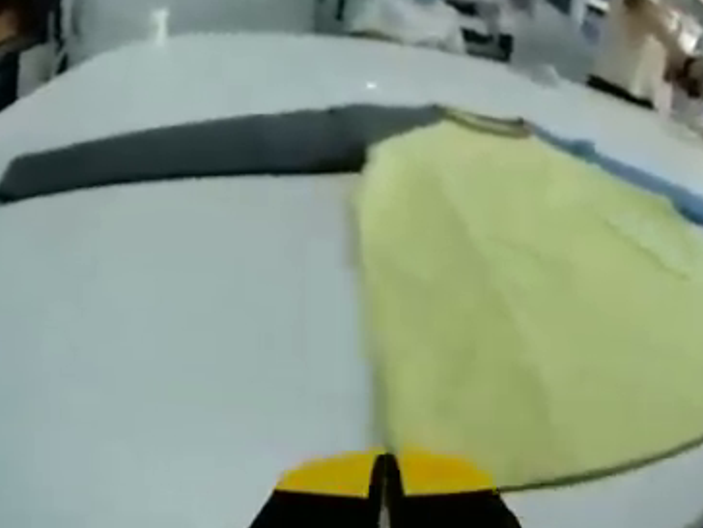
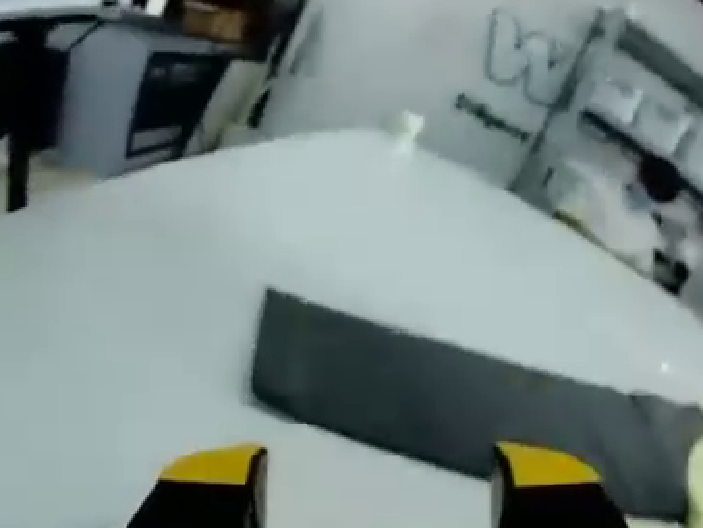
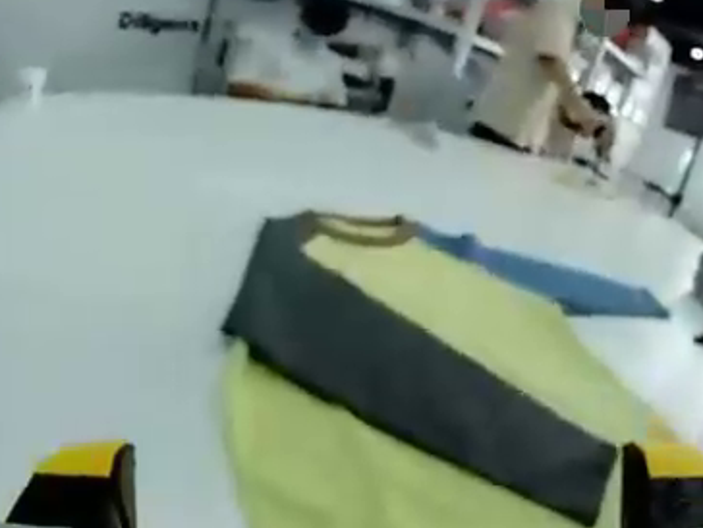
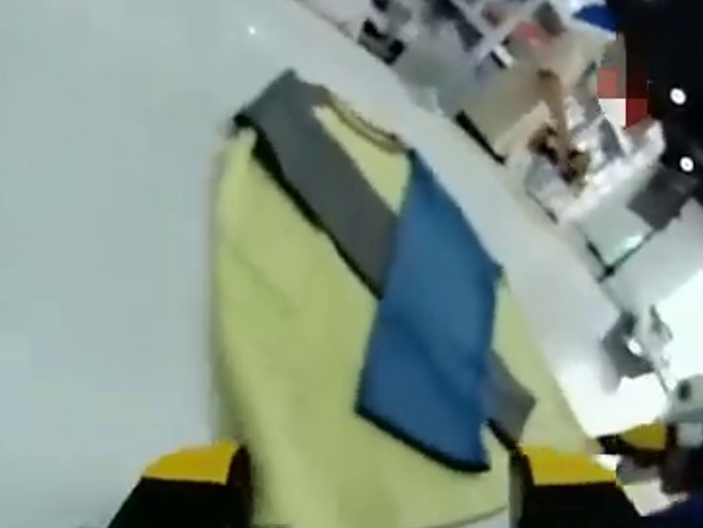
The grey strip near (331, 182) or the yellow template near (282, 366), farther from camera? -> the grey strip
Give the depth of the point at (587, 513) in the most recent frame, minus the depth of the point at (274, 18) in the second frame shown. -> -201.8 cm
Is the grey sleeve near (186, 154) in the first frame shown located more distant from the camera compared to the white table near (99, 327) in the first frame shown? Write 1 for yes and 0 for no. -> 1
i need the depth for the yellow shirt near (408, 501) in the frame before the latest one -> 20.1 cm
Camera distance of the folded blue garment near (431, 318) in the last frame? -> 28.0 cm
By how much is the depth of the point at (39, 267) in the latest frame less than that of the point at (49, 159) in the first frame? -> 17.2 cm
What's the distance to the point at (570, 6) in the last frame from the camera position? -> 225.4 cm
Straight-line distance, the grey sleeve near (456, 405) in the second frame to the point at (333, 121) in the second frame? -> 259.3 cm
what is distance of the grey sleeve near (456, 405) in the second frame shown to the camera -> 21.6 cm
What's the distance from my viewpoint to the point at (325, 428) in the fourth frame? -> 15.9 cm
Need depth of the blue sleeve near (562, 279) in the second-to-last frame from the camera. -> 51.3 cm
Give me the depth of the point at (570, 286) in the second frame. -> 51.2 cm
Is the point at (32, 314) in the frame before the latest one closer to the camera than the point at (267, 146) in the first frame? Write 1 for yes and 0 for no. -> 1
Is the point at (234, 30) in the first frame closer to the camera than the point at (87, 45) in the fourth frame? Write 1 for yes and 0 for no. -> 0
